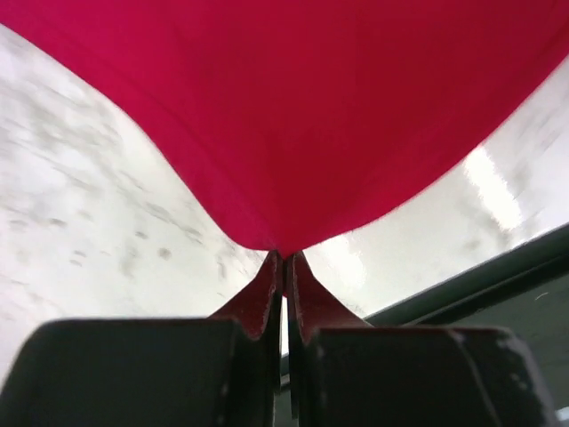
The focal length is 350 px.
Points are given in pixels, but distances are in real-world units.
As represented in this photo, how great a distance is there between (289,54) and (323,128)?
55 millimetres

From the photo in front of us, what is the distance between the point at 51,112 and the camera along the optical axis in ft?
0.950

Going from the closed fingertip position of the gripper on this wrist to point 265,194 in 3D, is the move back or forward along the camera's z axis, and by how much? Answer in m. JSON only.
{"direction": "forward", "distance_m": 0.126}

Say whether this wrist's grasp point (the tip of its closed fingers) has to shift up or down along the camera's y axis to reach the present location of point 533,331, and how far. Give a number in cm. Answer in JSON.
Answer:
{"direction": "down", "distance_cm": 7.5}

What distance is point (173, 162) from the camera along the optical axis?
284 mm

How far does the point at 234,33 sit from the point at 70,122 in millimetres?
161

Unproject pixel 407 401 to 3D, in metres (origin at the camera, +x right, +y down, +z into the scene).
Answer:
(0.010, 0.016, 0.029)

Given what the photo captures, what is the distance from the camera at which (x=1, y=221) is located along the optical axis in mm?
332

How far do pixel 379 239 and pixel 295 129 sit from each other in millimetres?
109

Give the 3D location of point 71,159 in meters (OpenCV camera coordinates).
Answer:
(-0.189, -0.048, 0.300)

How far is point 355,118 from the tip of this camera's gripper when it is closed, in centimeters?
13.9

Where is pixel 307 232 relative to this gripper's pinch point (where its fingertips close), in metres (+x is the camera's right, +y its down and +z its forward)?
(0.016, -0.005, 0.131)

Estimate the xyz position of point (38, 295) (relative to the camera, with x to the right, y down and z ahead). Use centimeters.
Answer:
(-25.8, 8.3, 35.3)

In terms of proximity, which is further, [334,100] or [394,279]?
[394,279]

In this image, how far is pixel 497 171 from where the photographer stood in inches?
9.78

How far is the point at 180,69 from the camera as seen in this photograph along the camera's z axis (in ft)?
0.840

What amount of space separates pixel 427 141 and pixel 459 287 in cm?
12.4

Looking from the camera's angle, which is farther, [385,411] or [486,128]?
[486,128]

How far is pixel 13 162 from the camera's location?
0.310 meters

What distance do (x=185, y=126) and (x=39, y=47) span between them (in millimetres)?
135

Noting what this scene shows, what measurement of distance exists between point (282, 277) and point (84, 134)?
0.855 ft

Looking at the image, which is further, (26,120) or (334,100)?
(26,120)

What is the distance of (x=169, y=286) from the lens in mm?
324

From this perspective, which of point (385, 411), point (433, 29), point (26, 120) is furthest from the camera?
point (26, 120)

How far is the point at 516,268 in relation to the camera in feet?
0.882

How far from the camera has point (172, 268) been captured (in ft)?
1.040

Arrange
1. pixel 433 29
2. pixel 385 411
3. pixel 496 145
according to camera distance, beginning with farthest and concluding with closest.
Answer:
pixel 496 145 > pixel 433 29 > pixel 385 411
